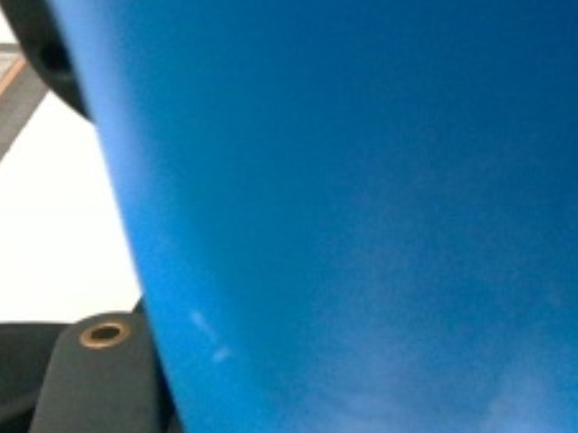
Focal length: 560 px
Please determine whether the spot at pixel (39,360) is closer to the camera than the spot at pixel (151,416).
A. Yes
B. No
B.
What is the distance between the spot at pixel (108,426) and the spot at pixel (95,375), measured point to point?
0.010 m
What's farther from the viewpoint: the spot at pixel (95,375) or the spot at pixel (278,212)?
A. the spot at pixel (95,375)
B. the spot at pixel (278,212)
A.
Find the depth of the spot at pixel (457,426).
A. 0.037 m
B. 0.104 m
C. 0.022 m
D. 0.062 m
D.
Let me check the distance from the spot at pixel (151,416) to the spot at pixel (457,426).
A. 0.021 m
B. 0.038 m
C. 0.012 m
B.
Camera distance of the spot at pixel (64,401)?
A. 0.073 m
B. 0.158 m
A.
